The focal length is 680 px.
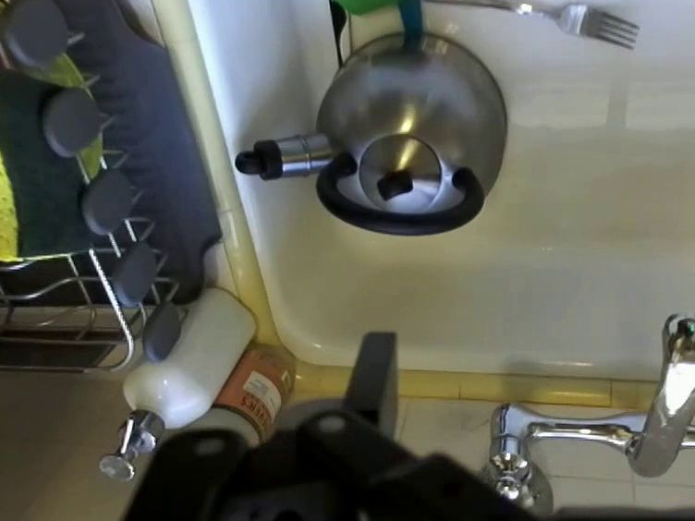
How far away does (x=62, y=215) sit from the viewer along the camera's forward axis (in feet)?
1.582

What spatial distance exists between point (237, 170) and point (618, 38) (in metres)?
0.378

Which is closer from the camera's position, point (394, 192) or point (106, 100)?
point (106, 100)

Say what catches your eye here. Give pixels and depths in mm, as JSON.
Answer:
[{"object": "steel kettle", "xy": [417, 108], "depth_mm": 616}, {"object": "fork", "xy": [591, 23], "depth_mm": 625}]

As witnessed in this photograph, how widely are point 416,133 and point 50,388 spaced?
51.1 cm

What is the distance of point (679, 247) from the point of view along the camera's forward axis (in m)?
0.711

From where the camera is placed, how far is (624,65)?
0.640 metres

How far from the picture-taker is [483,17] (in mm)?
656

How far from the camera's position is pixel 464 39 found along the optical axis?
671 mm

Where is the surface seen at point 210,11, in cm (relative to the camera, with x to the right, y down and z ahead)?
(-10.5, -19.6, 56.4)

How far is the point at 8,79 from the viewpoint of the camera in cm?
44.8

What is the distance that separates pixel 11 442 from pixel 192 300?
0.257 metres

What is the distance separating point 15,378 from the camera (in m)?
0.842

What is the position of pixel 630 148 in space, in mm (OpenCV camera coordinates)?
(295, -118, 678)

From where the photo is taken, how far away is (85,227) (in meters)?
0.504

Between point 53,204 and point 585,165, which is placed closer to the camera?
point 53,204

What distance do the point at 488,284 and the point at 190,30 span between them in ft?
1.302

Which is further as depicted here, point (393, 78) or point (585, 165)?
point (585, 165)
